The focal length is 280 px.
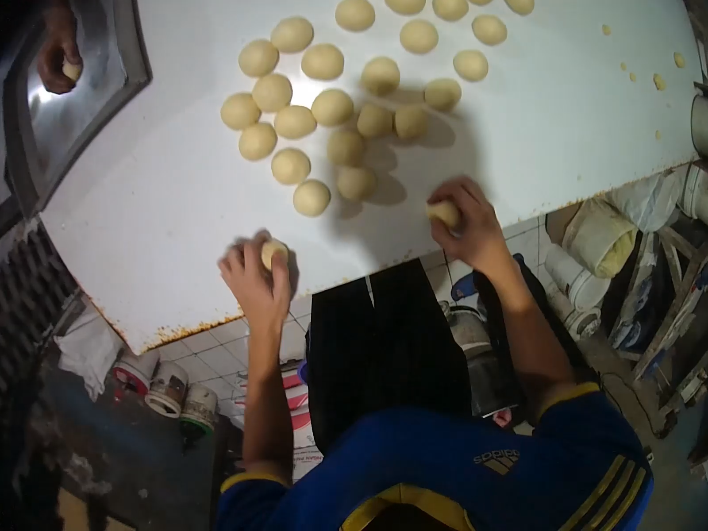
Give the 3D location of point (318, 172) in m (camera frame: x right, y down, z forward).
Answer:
(-0.051, -0.128, 0.365)

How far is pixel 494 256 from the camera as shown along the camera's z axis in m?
0.339

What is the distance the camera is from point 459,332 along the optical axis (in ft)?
4.598

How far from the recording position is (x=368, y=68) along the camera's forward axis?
26.7 centimetres

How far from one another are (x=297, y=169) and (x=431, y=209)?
194mm

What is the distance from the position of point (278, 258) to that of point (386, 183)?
0.184 m

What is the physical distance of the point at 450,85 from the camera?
273 mm

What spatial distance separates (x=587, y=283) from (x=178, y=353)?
8.521 ft

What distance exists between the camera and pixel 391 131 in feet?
1.033

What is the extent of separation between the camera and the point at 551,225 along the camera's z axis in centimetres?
120.9

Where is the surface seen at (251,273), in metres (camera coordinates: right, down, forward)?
(-0.140, 0.010, 0.360)

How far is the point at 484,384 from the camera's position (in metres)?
1.145

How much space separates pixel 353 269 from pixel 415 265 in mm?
382

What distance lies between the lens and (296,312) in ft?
4.913

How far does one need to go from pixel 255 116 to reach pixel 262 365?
13.42 inches

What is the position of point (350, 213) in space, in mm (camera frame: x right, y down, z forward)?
(-5, -75, 392)

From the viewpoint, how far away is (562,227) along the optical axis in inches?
43.36
